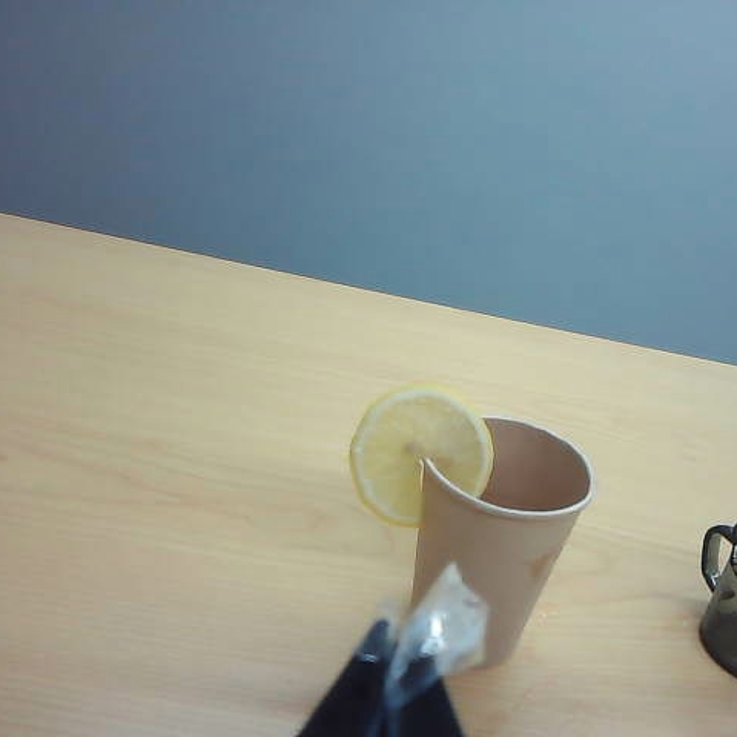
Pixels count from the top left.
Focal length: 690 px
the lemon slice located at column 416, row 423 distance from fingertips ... 0.190 metres.
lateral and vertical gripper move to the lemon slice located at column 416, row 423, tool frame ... Left by 0.011 metres / down by 0.077 metres.
